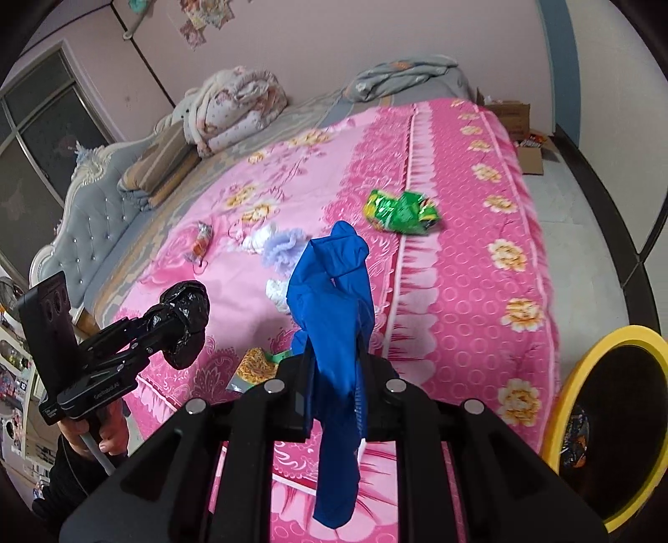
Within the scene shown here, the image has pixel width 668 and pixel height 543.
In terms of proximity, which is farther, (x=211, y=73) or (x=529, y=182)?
(x=211, y=73)

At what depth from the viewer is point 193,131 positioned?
1.290 metres

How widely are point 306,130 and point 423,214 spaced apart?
0.903 m

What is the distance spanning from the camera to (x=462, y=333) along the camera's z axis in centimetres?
21.9

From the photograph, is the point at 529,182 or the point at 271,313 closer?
the point at 271,313

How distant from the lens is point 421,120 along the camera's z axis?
0.513 m

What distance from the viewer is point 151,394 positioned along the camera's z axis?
309 millimetres

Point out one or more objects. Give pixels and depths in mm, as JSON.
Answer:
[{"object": "flat yellow-and-green snack sachet", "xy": [255, 368], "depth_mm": 212}, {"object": "small white crumpled tissue", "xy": [278, 293], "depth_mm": 296}, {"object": "limp blue rubber glove", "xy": [334, 318], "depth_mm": 111}]

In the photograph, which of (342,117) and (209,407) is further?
(342,117)

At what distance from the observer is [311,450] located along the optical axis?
0.613 ft

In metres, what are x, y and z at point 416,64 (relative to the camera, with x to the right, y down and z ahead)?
(0.386, -0.986, 0.885)

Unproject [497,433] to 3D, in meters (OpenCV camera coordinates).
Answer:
(0.047, 0.047, 0.052)

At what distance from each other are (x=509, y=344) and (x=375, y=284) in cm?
16.5

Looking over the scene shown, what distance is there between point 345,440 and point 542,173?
5.150ft

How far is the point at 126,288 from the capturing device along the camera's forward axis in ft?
2.461

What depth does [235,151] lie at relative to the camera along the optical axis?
1.262 metres

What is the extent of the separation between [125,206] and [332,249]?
2.121 metres

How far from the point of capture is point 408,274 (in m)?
0.285
